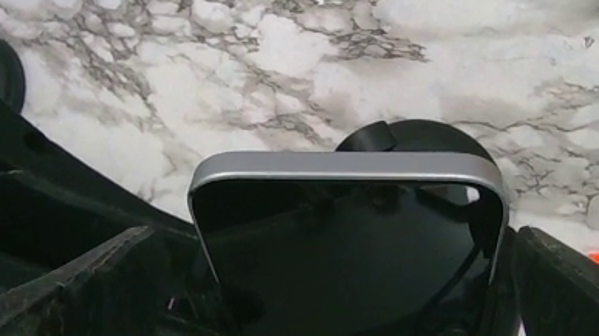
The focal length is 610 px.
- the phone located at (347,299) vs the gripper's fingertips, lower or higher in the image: Lower.
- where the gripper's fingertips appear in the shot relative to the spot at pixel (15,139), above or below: Below.
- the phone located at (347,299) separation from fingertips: 0.018 metres.
